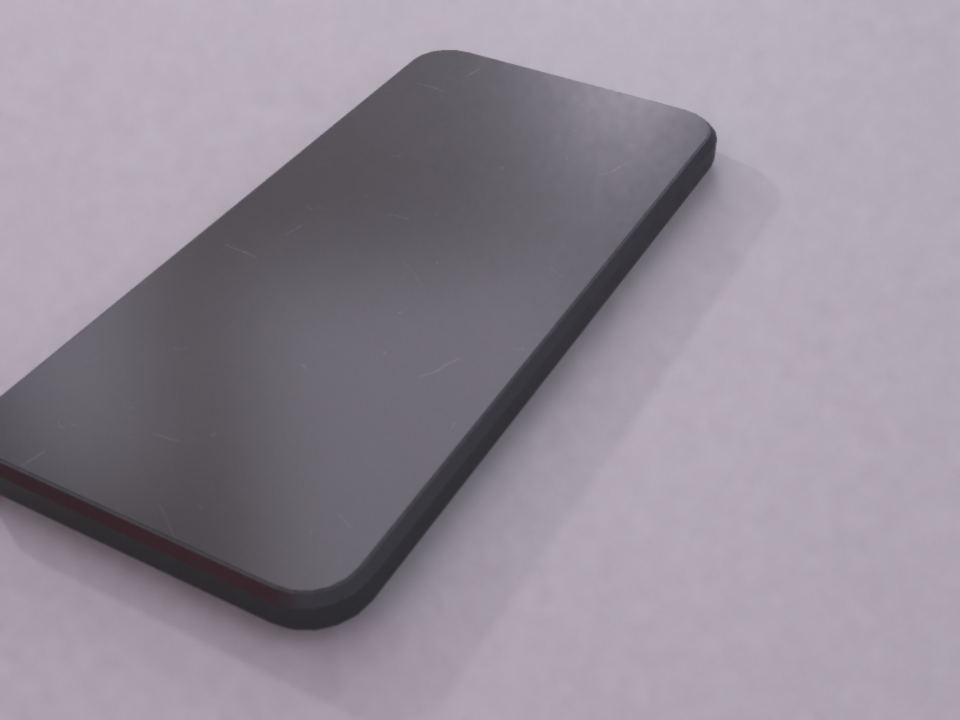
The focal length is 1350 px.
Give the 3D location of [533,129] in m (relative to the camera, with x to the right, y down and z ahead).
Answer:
(0.012, -0.050, 0.295)

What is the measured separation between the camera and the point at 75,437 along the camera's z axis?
0.725ft

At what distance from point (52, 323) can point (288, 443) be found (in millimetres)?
65

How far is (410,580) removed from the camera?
0.21 meters

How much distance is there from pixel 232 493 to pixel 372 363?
0.04 meters

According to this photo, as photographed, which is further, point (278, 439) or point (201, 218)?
point (201, 218)

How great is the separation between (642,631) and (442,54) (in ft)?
0.55

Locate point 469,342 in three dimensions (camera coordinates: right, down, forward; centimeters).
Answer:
(-0.2, -0.3, 23.9)

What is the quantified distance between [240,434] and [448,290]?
5.1cm

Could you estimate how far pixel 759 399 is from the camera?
0.24m

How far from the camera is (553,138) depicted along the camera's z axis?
29.2cm

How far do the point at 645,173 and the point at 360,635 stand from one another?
0.411ft

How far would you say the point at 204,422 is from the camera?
224mm

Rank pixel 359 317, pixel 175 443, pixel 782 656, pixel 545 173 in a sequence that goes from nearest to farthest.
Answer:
pixel 782 656 < pixel 175 443 < pixel 359 317 < pixel 545 173

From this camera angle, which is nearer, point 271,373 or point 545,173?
point 271,373

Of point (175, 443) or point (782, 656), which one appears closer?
point (782, 656)

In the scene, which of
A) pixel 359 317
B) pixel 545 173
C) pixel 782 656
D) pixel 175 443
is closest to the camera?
pixel 782 656

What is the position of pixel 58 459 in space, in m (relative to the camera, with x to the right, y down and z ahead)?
(-0.068, 0.016, 0.217)

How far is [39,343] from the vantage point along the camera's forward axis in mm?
252

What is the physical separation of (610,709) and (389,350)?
0.08 meters

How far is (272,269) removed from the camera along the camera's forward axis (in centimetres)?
25.6

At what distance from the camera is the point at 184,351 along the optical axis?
0.779ft

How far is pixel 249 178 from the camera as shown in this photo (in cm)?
29.5
